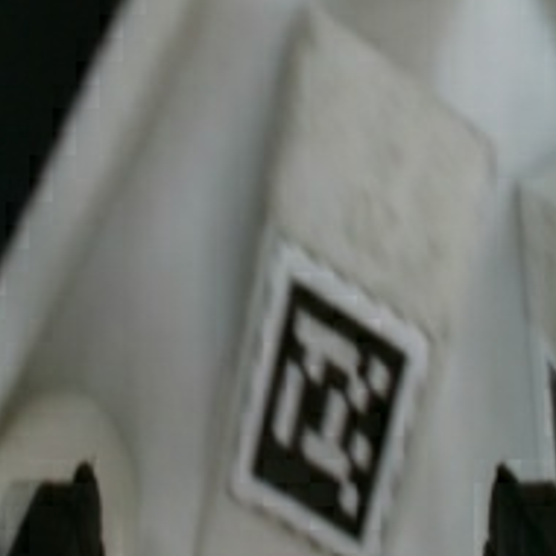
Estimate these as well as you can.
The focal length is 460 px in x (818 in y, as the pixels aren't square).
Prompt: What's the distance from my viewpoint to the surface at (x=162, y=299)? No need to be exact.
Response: 4 inches.

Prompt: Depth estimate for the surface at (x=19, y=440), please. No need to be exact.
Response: 4 inches.

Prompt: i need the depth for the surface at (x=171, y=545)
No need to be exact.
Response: 5 inches.

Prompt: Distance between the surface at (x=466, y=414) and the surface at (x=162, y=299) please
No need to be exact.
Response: 3 inches.

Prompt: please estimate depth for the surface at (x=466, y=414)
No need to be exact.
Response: 4 inches.

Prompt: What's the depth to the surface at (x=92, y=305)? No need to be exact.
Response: 4 inches.

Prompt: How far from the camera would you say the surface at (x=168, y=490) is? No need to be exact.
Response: 4 inches.

